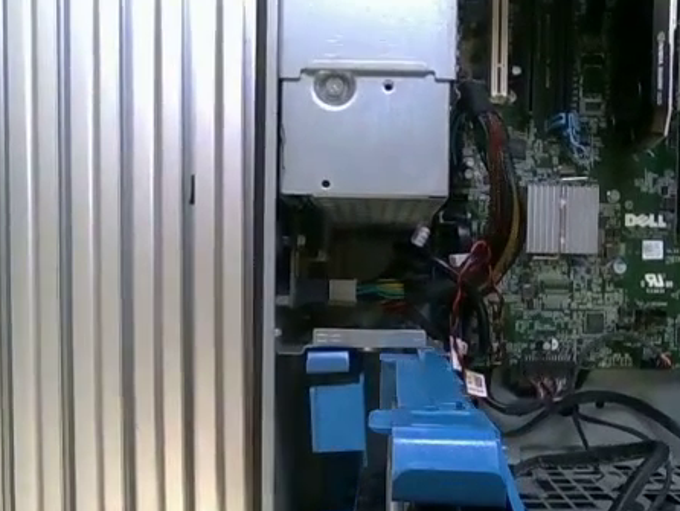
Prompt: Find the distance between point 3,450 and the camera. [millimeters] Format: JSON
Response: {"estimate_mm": 390}

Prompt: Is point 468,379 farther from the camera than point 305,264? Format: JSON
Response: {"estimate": true}

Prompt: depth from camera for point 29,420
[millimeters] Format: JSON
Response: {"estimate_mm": 390}

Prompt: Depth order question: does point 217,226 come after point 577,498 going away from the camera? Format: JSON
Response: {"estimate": true}

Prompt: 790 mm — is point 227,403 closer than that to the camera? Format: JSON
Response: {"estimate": true}

